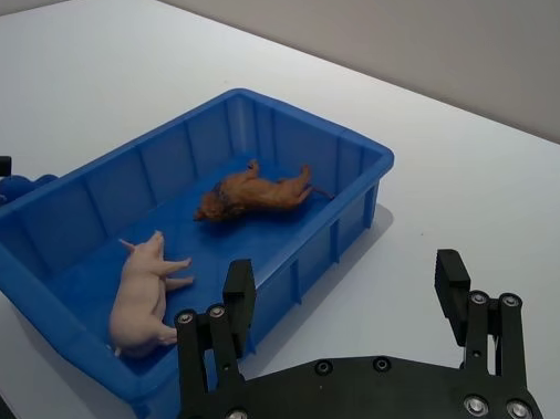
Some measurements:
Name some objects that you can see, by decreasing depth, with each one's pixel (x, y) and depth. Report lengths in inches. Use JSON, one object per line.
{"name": "brown toy lion", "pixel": [238, 194], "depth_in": 14.2}
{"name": "pink toy pig", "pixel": [137, 327], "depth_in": 10.3}

